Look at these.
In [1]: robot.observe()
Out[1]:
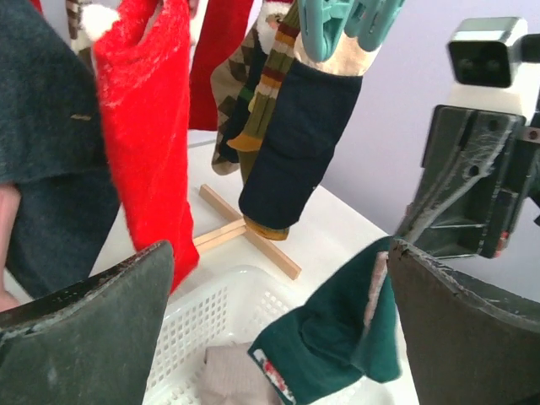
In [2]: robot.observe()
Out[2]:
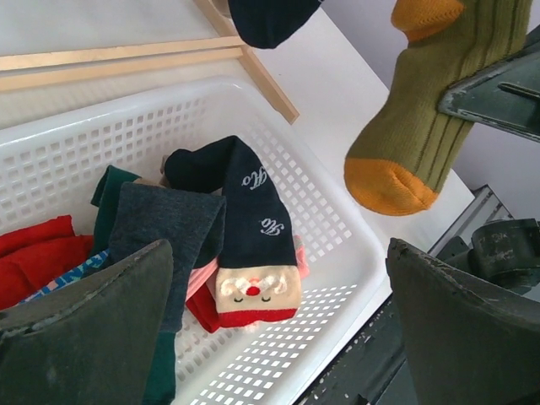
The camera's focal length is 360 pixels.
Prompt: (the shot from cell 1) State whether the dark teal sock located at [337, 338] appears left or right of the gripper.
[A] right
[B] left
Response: A

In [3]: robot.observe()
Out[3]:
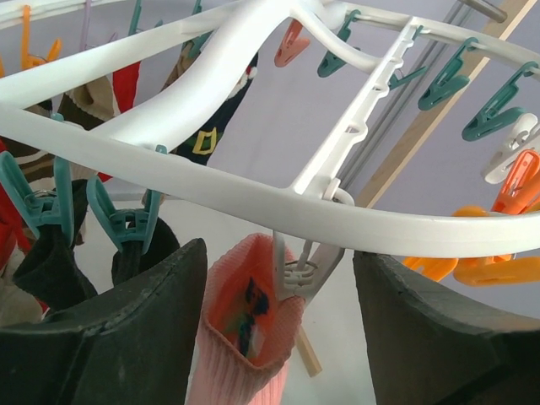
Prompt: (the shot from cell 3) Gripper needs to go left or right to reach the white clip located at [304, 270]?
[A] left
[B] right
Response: B

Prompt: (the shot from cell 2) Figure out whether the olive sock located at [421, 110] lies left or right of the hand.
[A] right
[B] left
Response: A

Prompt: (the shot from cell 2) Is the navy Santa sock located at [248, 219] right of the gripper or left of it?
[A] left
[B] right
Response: A

